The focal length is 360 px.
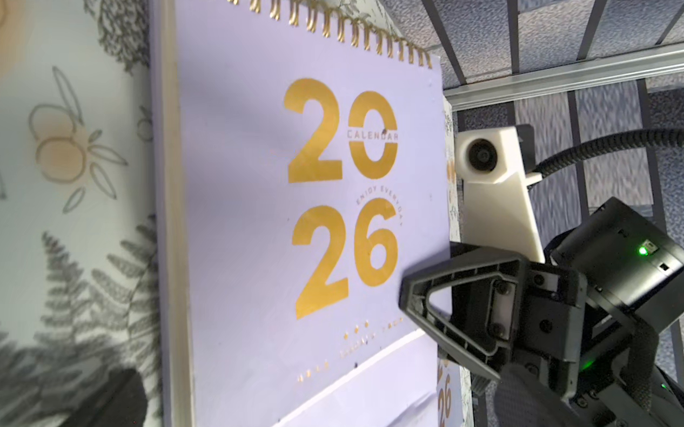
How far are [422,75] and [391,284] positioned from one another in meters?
0.106

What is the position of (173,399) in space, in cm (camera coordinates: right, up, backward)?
(-4.8, -4.9, -10.5)

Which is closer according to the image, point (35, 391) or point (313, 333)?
point (35, 391)

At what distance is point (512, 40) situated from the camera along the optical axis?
51.7cm

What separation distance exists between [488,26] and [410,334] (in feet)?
1.398

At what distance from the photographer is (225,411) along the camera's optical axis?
0.111m

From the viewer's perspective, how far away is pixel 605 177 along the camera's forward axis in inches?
24.18

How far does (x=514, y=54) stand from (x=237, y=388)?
60.5 cm

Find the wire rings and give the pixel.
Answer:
[315, 18]

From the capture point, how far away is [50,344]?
8.0 cm

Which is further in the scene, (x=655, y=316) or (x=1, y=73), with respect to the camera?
(x=655, y=316)

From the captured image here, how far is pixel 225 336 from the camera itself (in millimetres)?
110

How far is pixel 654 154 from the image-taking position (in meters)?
0.589

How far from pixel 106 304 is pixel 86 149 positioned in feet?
0.122

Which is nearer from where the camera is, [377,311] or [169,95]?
[169,95]

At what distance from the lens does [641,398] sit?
252 millimetres

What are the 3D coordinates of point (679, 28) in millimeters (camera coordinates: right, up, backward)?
(465, 242, -515)

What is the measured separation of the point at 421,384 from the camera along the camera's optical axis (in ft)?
0.680
